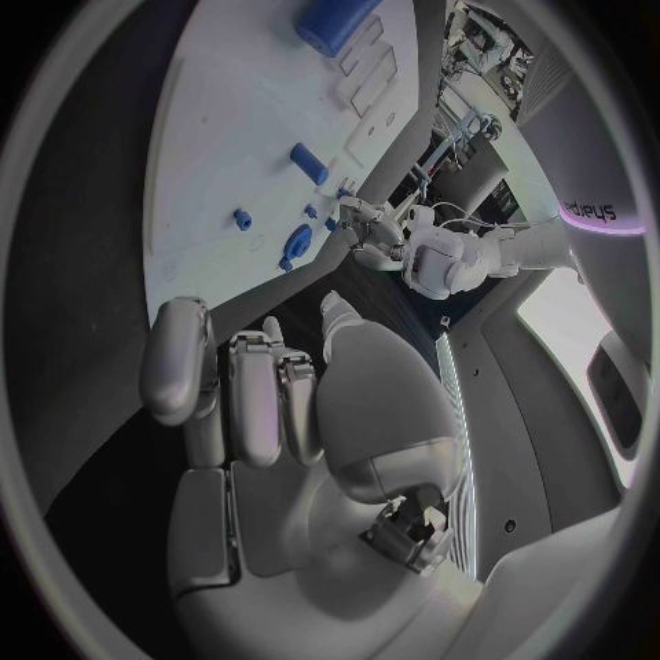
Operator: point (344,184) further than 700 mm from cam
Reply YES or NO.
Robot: NO.
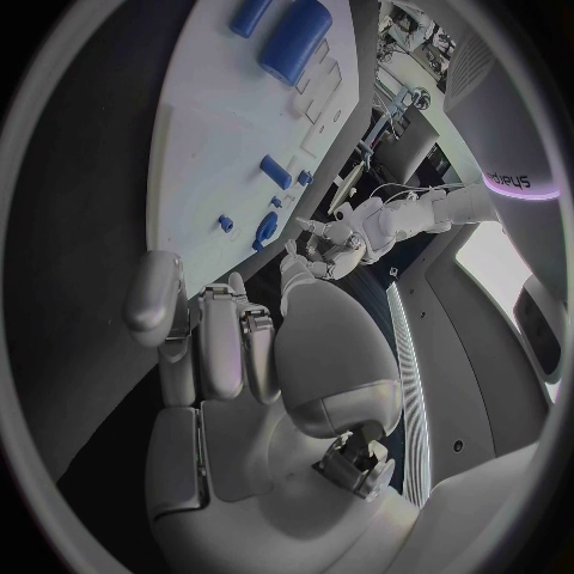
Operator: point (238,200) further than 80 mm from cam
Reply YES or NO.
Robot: YES.
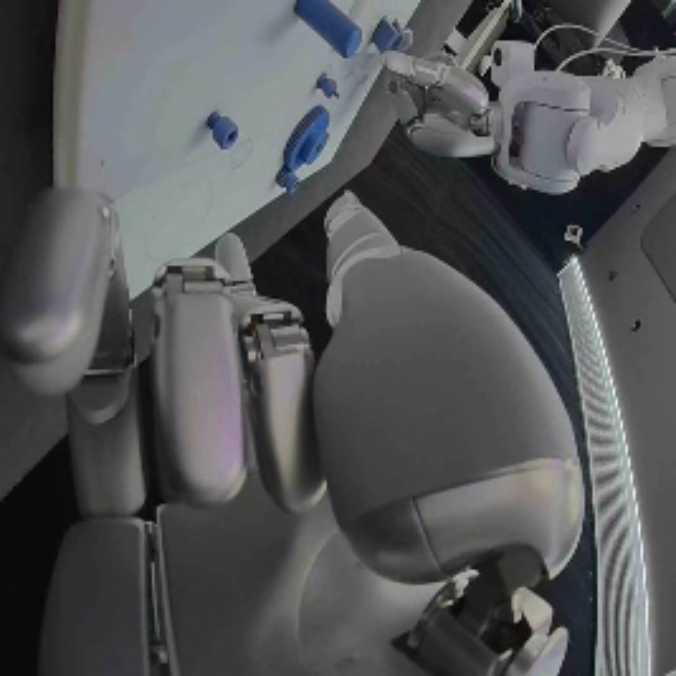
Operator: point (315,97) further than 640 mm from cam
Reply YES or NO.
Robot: NO.
